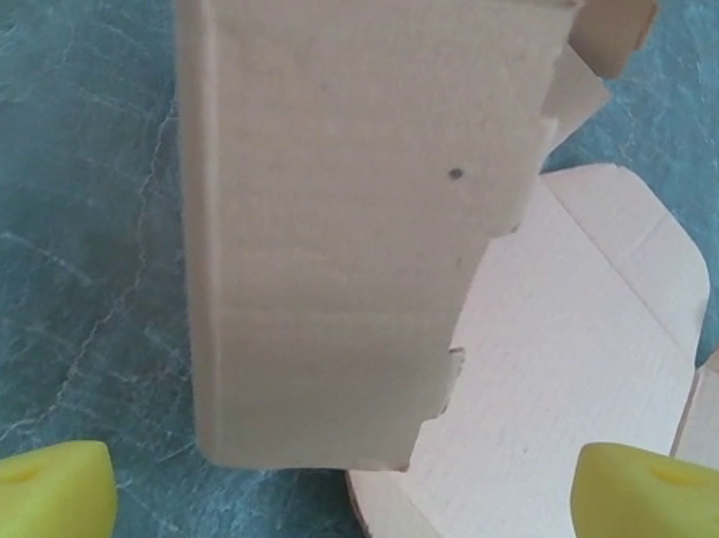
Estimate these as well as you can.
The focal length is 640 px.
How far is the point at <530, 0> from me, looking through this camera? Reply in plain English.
The camera sees the point at <530, 0> at a depth of 6.4 cm.
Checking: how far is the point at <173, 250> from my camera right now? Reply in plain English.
The scene depth at the point at <173, 250> is 15.9 cm.
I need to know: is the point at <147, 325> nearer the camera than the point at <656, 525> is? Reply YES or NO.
NO
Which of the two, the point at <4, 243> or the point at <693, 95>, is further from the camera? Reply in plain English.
For the point at <4, 243> versus the point at <693, 95>, the deeper object is the point at <693, 95>.
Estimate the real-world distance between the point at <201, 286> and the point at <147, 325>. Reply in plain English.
The point at <201, 286> and the point at <147, 325> sit about 7.0 cm from each other.
